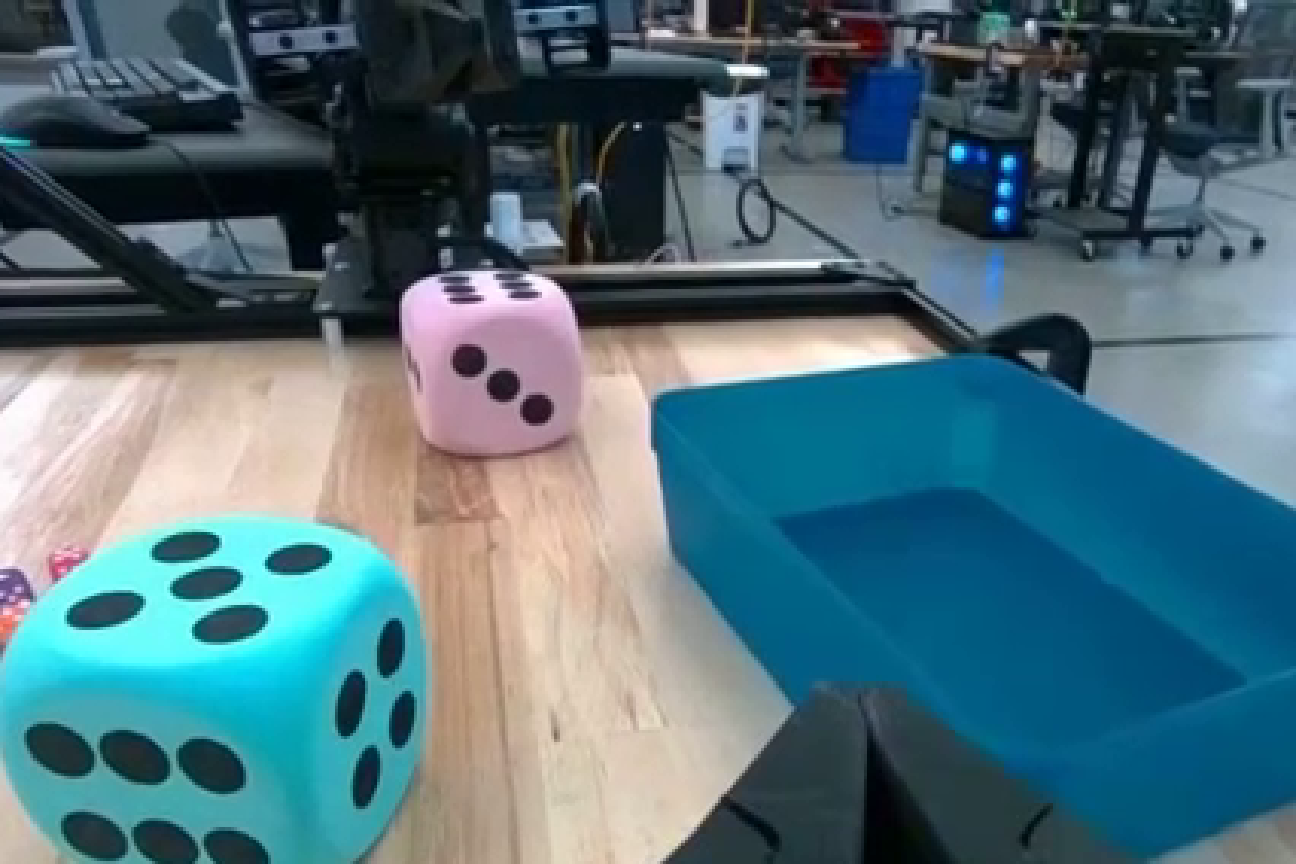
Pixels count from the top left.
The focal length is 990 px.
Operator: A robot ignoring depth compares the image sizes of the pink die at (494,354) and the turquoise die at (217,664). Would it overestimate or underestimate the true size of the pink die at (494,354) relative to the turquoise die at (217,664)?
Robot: underestimate
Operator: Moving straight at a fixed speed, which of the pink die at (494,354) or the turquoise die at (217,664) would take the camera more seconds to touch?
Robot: the pink die
